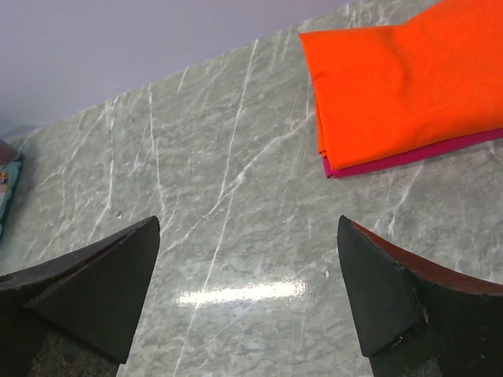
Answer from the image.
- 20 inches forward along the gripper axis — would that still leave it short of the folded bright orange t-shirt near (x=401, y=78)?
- No
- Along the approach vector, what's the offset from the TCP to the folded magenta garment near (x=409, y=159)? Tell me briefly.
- Still 6.9 inches.
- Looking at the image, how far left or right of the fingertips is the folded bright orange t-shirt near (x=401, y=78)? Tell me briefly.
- Close to 6.7 inches to the right.
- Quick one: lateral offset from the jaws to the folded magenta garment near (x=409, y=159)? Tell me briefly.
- Roughly 7.1 inches to the right for the folded magenta garment near (x=409, y=159).
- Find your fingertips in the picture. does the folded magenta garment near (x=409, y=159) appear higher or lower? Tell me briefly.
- In the picture, the folded magenta garment near (x=409, y=159) appears higher than the fingertips.
